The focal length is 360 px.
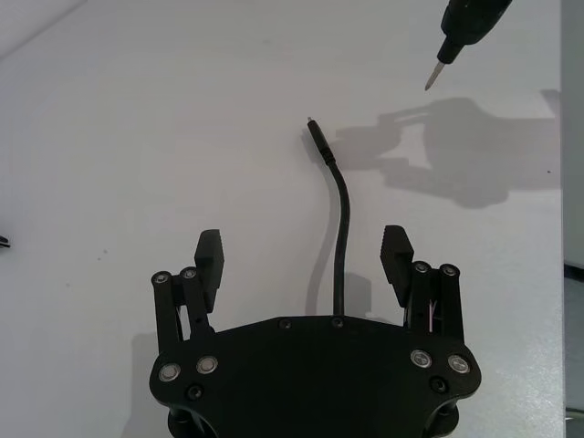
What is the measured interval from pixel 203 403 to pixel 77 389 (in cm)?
15.7

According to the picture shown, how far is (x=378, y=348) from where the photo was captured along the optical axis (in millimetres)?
102

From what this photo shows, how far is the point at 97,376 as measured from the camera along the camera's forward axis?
0.204m

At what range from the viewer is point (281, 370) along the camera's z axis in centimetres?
9.7

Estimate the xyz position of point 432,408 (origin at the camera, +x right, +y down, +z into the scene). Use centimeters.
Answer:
(3.4, 4.8, 8.8)

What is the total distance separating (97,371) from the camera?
0.206m

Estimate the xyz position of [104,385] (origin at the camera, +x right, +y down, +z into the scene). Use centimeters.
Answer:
(-10.7, 9.7, 20.1)

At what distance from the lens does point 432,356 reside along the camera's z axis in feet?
0.328

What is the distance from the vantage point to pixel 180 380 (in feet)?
0.315

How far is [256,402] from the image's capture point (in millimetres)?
90

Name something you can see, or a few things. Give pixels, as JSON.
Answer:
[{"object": "data cable", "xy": [343, 219]}]

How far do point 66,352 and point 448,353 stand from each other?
0.217m

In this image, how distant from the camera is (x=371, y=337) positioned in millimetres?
105

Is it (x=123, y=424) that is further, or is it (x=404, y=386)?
(x=123, y=424)

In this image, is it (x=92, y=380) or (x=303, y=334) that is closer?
(x=303, y=334)

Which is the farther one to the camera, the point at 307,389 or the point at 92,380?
the point at 92,380

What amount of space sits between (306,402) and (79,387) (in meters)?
0.174
